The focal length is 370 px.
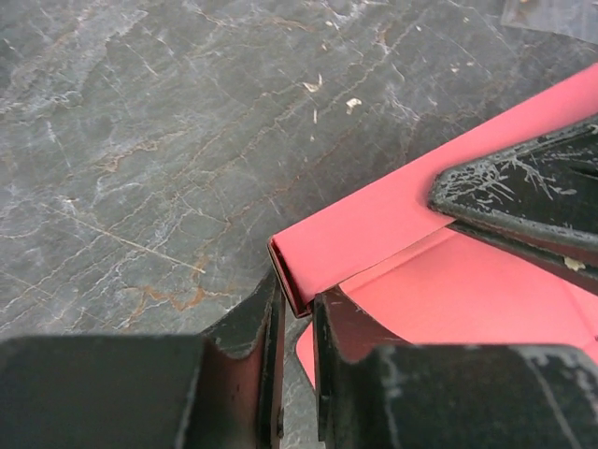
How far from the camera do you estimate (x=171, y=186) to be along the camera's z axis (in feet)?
0.630

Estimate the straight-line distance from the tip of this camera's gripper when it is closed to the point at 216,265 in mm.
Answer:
57

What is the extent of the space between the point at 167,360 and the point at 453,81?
0.223 metres

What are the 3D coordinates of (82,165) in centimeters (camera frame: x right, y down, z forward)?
(-11.7, -3.2, 19.1)

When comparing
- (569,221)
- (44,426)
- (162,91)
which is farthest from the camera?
(162,91)

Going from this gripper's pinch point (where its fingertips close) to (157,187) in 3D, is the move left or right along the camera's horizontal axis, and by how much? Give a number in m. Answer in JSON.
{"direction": "left", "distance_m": 0.075}

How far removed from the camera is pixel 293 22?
8.32 inches

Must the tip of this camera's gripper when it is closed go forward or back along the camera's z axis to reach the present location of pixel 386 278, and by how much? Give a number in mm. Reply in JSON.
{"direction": "forward", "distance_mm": 38}

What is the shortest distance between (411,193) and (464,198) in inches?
0.70

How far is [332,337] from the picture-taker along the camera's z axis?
3.19 inches

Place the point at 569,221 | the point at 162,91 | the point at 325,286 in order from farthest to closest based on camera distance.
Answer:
the point at 162,91 > the point at 325,286 > the point at 569,221

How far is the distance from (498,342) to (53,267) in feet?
0.747

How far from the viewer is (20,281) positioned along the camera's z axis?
180mm

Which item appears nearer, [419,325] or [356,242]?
[356,242]

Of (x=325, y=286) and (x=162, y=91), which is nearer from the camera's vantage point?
(x=325, y=286)

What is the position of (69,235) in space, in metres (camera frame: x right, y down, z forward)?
(-0.120, 0.005, 0.185)

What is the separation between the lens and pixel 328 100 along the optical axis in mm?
205

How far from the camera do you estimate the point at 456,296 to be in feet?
0.610

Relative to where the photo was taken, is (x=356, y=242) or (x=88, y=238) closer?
(x=356, y=242)

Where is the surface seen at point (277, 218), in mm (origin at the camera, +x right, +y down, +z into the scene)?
(-15, -4, 192)

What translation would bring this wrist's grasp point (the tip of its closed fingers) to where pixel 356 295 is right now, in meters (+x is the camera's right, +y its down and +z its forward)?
(0.028, 0.016, 0.036)

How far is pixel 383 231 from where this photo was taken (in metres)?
0.114

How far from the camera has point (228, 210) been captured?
192mm

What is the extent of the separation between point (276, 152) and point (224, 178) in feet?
0.100

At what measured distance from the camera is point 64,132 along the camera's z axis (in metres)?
0.194

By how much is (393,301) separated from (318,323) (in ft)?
0.293

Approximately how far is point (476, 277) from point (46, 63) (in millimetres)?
258
